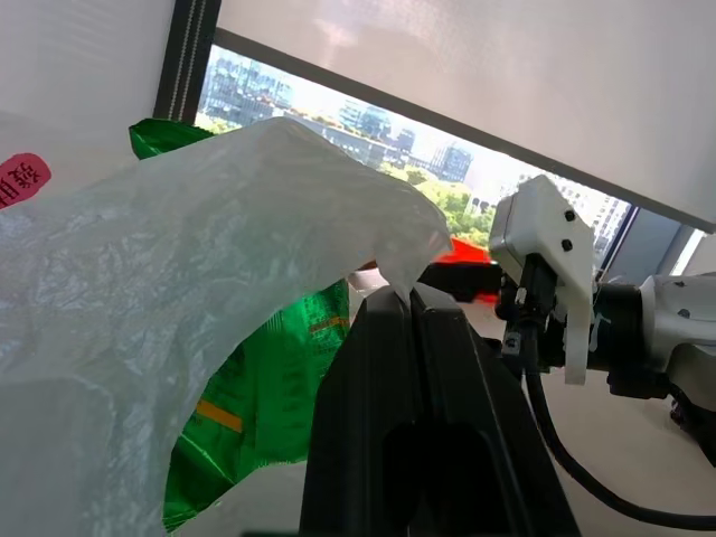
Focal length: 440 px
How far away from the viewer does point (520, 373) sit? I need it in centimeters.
Around 18.0 cm.

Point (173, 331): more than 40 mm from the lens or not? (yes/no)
yes

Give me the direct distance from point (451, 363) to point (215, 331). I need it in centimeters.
Close to 5.0 cm.

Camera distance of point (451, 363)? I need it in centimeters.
6.7 cm, roughly.

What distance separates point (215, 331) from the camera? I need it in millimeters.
92 mm from the camera.

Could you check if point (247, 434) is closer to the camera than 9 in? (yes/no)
yes

